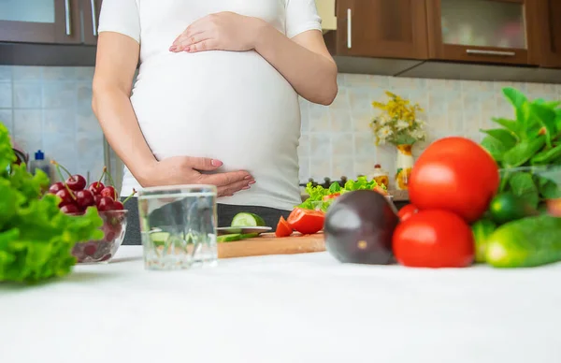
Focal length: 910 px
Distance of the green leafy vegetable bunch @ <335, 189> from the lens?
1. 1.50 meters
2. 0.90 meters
1
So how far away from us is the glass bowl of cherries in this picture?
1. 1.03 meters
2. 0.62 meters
1
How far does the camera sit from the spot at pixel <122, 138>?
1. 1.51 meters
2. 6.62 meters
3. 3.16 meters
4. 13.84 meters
1
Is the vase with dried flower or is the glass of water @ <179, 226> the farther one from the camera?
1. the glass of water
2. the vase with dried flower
2
